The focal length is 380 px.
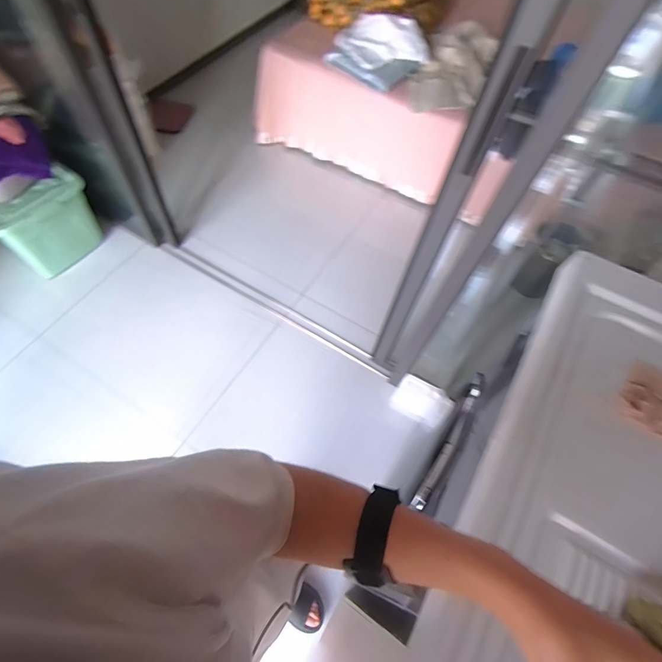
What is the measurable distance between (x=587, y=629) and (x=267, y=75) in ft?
7.611

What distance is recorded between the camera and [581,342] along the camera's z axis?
2.021 ft

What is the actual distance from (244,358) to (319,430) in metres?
0.469

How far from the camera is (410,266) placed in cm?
106.9

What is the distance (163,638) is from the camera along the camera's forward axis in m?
0.157

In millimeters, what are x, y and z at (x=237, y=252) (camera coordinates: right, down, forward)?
(-445, -366, 1772)

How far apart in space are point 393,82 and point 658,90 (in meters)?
0.947

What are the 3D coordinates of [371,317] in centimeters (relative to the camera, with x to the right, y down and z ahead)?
(18.1, -5.9, 178.7)

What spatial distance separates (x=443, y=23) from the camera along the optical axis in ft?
6.660

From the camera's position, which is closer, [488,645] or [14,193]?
[488,645]

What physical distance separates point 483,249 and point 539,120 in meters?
0.257

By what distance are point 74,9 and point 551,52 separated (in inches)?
45.77

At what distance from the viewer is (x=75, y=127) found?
5.023 feet

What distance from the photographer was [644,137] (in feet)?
4.709

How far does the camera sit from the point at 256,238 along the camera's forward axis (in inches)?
70.84

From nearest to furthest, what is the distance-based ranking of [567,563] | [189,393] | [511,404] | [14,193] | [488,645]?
[488,645] → [567,563] → [511,404] → [14,193] → [189,393]

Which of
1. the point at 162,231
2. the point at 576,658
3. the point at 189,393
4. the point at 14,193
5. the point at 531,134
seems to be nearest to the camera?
the point at 576,658

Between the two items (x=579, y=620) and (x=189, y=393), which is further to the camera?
(x=189, y=393)

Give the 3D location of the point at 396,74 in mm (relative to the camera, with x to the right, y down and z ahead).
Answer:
(281, -1129, 1749)

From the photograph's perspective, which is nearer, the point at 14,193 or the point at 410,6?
the point at 14,193

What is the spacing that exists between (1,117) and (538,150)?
163.9 centimetres

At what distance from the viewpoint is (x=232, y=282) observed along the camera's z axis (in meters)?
1.846

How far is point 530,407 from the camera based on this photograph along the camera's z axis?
21.78 inches
